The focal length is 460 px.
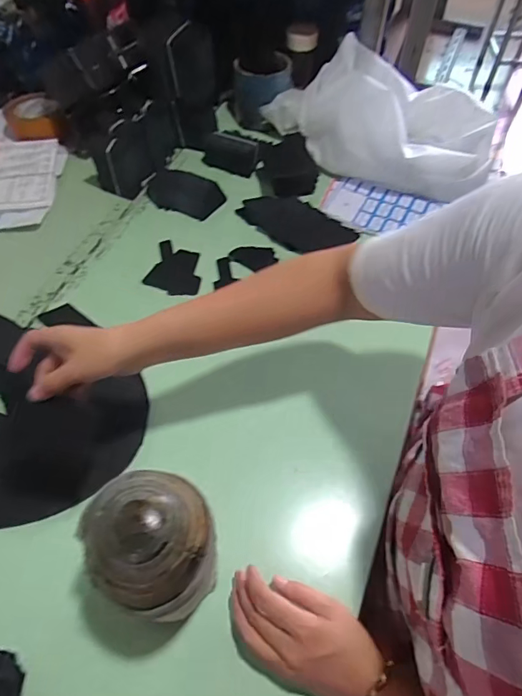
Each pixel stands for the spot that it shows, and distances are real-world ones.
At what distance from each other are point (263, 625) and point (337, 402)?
0.898ft

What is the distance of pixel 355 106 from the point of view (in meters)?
0.771

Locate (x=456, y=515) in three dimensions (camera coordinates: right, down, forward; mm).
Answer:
(124, 107, 290)

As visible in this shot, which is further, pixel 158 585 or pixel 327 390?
pixel 327 390

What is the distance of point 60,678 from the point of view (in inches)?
16.89

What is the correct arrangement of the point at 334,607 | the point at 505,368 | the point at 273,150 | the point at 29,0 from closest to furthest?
the point at 505,368
the point at 334,607
the point at 273,150
the point at 29,0

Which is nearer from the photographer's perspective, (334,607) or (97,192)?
(334,607)

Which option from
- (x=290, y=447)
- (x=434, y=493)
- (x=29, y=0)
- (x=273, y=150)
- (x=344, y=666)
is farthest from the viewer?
(x=29, y=0)

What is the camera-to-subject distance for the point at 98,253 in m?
0.723

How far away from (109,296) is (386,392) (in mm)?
411

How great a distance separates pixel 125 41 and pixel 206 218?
1.098 ft

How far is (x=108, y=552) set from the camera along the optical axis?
0.331 meters

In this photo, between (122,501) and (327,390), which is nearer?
(122,501)

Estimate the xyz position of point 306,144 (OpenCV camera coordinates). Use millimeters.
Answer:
(82, -364, 814)

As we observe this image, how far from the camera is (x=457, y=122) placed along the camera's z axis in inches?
31.95

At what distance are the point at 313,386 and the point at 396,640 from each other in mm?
283

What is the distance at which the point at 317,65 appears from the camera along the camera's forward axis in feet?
2.900

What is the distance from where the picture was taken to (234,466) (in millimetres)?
570

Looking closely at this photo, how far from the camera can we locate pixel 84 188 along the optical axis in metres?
0.821

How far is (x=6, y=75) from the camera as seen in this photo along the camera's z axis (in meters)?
0.950

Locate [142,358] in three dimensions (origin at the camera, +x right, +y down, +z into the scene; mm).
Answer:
(-114, 10, 438)

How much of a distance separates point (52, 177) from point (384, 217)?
58.2 cm

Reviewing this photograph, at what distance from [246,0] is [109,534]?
97.6 centimetres
